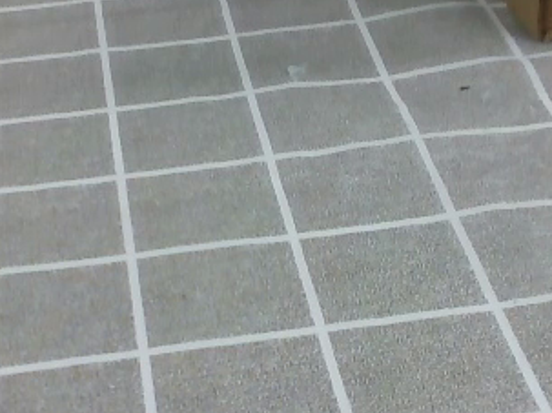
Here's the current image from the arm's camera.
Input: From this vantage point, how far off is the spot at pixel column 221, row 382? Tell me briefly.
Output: Roughly 286mm from the viewpoint.
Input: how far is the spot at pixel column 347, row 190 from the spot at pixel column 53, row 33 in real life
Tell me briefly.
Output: ~146mm
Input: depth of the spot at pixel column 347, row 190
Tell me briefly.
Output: 348mm, roughly.
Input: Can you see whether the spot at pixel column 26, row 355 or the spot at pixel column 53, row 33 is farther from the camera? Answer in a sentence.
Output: The spot at pixel column 53, row 33, it's more distant.
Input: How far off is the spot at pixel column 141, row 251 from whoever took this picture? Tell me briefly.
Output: 327mm, roughly.
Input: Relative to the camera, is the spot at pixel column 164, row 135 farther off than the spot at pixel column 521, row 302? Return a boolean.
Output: True
